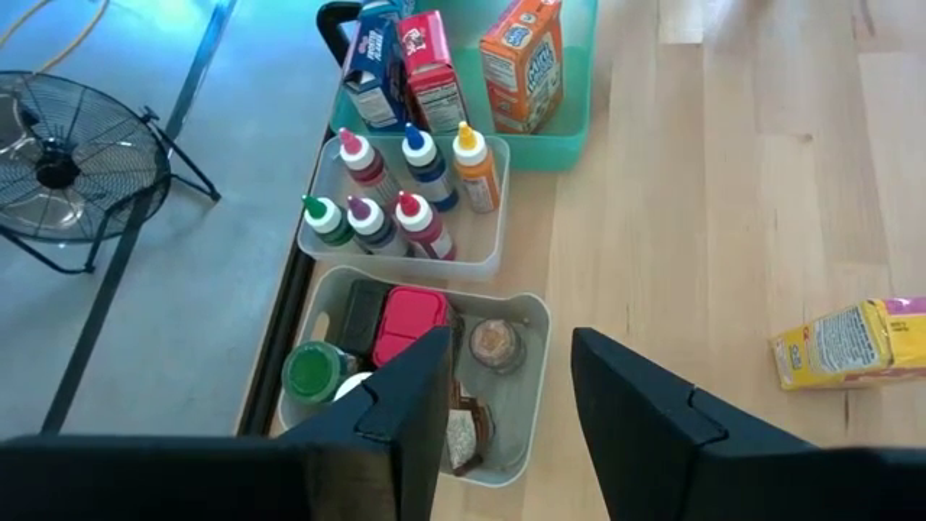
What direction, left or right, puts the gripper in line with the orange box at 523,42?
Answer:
Right.
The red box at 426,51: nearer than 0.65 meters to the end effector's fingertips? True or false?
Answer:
True.
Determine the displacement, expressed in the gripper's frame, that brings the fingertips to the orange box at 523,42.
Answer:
Right by 0.035 meters, up by 0.097 meters, forward by 0.332 meters.
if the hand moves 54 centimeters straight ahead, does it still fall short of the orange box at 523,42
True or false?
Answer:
False.
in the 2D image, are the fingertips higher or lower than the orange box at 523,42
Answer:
Lower.
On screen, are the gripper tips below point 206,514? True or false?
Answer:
False.
